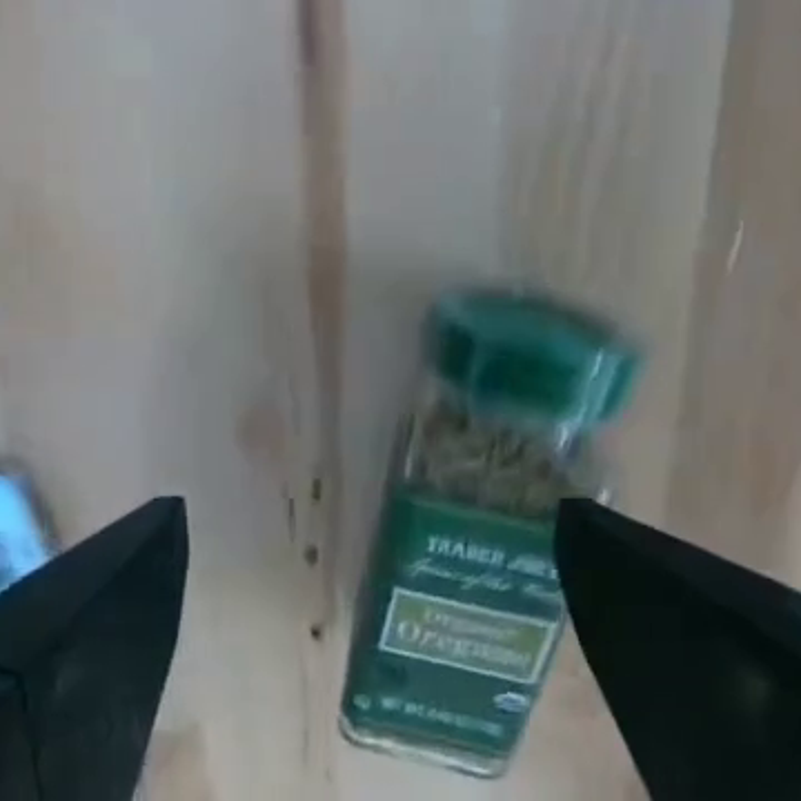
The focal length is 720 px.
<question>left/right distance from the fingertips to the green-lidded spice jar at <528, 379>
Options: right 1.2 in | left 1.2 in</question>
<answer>right 1.2 in</answer>
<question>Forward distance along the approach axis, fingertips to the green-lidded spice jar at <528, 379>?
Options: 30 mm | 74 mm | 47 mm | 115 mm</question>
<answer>30 mm</answer>
